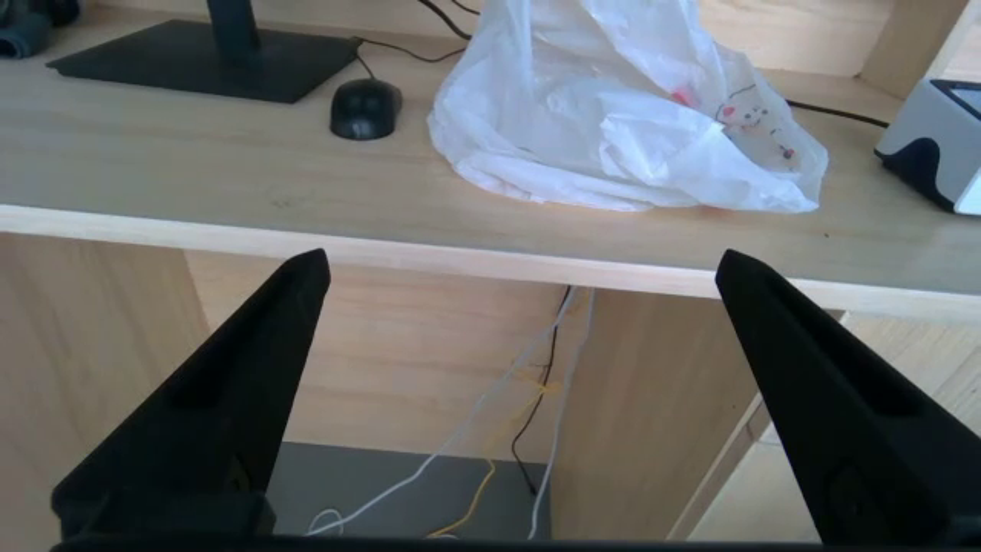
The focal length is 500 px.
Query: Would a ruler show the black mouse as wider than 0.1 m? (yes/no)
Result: no
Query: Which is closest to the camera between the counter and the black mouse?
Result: counter
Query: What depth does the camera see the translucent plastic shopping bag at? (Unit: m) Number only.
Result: 0.243
